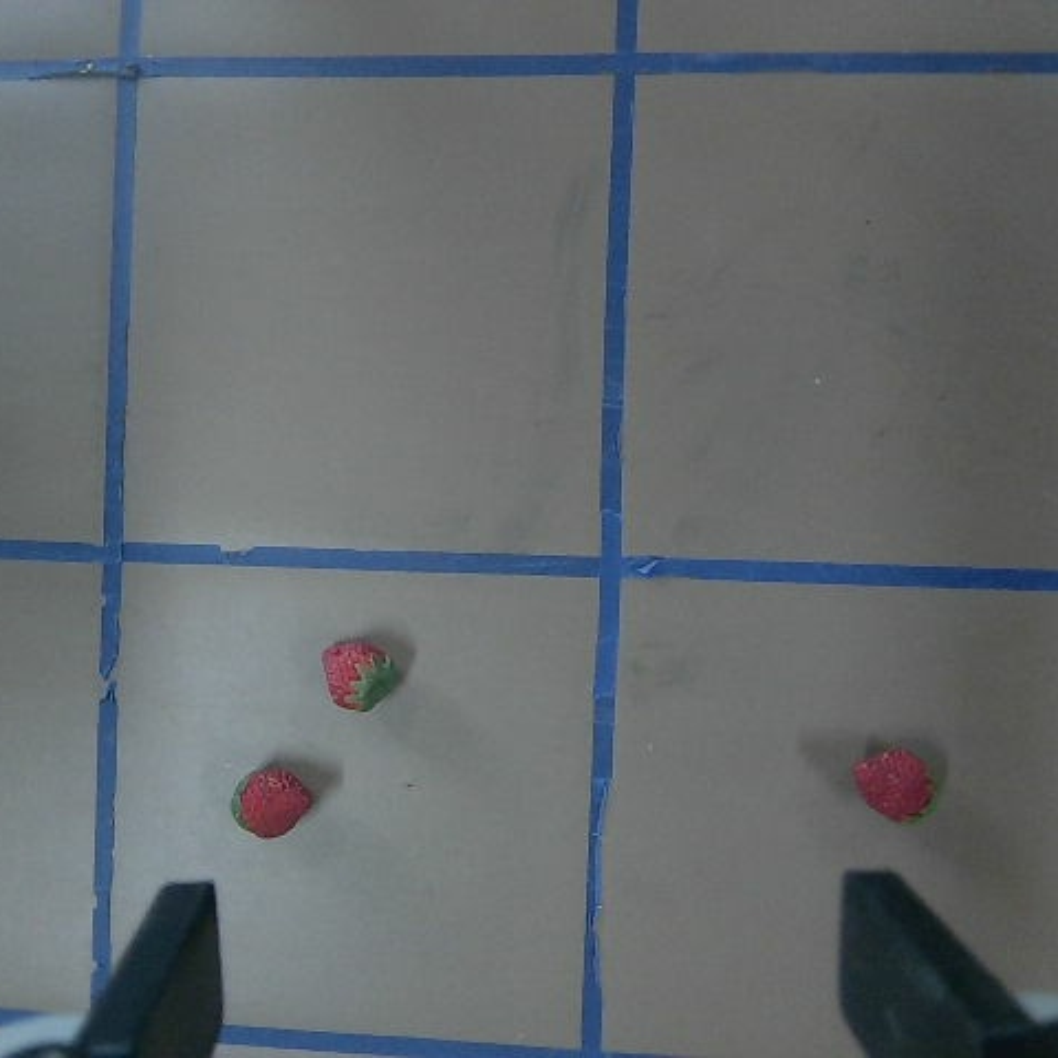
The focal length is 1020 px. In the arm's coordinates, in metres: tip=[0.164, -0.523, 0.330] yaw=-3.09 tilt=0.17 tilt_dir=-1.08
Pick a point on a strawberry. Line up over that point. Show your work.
Strawberry: pixel (362, 673)
Going straight down, the gripper lands at: (530, 683)
Gap right in the image ≈ -0.076 m
Gap up in the image ≈ 0.009 m
Image right, in the arm's axes = (cos(yaw), sin(yaw)) = (cos(-3.09), sin(-3.09)) = (-0.999, -0.052)
Image up, in the arm's axes = (-sin(yaw), cos(yaw)) = (0.052, -0.999)
Move = gap right * image right + gap up * image up = -0.076 * (-0.999, -0.052) + 0.009 * (0.052, -0.999) = (0.076, -0.005) m
Goal = tip + move = (0.164, -0.523) + (0.076, -0.005) = (0.240, -0.528) m
Distance to move = sqrt(0.076^2 + (-0.005)^2) = 0.076 m
Lined up before the move (within 0.02 m)? 0.076 >= 0.02, so no
